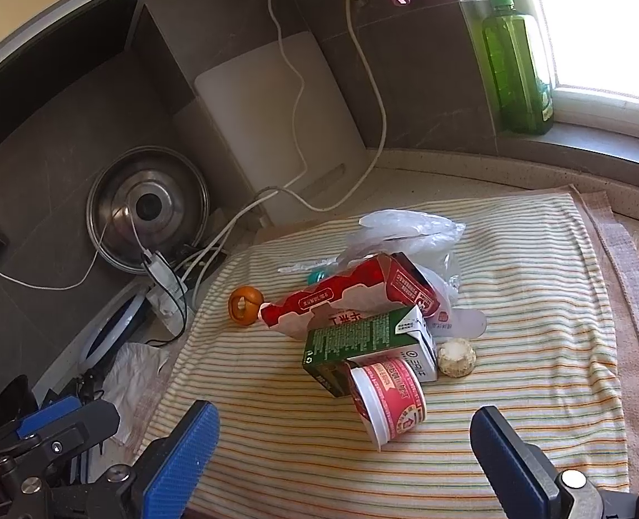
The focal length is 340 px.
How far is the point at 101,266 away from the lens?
2.326 feet

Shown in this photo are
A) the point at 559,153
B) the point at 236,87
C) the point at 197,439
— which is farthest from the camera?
the point at 236,87

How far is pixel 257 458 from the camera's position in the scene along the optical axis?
0.970 ft

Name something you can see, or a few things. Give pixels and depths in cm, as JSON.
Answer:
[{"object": "red cup", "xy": [389, 401], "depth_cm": 22.3}]

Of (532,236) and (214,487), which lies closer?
(214,487)

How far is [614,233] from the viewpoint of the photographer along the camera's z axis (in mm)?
308

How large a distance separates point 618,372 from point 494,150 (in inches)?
17.07

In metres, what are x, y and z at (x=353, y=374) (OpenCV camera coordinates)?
(0.024, 0.083, 0.236)

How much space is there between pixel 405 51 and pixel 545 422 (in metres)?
0.60

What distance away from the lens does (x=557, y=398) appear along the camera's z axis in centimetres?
20.8

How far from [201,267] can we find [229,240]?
0.09 meters

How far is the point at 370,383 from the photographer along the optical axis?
0.23 metres

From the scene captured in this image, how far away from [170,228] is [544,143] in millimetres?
769

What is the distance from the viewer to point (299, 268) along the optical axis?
0.49 metres

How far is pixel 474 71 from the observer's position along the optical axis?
459 mm

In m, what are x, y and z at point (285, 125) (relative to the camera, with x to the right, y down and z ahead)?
(-0.069, -0.266, 0.640)

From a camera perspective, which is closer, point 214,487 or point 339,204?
point 214,487

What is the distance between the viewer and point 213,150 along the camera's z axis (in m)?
0.65
